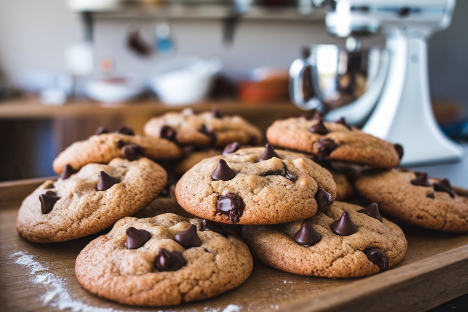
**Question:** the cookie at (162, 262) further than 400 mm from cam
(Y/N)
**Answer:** N

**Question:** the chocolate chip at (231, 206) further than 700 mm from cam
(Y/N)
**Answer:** N

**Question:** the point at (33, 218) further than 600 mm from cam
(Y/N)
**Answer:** N

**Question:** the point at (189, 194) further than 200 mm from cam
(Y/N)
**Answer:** Y

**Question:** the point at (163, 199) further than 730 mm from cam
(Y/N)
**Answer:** N

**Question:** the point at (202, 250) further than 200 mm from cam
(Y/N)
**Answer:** Y

